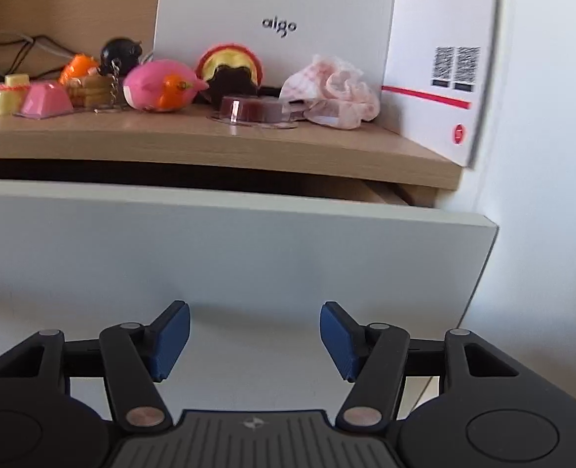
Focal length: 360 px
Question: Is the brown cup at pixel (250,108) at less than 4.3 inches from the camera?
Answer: no

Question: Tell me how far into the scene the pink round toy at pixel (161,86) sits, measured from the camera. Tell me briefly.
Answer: 8.7 inches, roughly.

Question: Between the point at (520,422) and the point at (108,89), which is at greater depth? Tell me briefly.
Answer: The point at (108,89).

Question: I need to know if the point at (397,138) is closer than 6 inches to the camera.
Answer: no

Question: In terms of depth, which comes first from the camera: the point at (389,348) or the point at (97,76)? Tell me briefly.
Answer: The point at (389,348), by the look of it.

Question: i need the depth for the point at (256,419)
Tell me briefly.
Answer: 2.2 inches from the camera.

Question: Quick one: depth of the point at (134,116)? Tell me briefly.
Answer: Around 8.4 inches.

